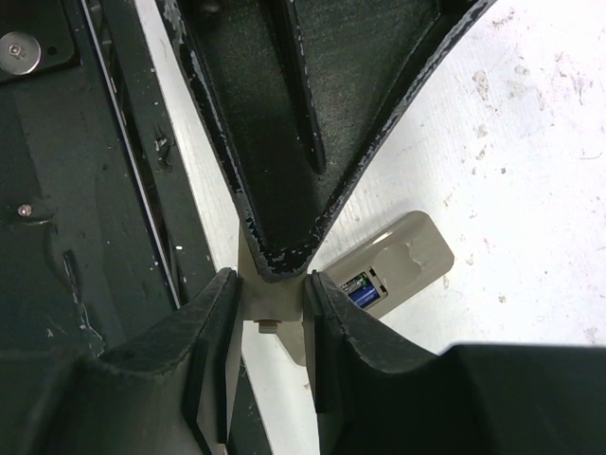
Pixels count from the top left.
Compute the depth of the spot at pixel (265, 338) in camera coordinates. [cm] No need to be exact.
The spot at pixel (265, 338) sits about 29 centimeters away.

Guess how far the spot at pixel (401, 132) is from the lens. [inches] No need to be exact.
It's 12 inches away.

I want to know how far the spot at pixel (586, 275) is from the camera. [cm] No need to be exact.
About 32 centimeters.

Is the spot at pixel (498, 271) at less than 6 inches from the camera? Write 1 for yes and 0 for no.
0

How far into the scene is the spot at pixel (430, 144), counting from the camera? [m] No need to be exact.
The depth is 0.31 meters.

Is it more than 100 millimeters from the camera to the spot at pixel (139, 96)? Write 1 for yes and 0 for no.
1

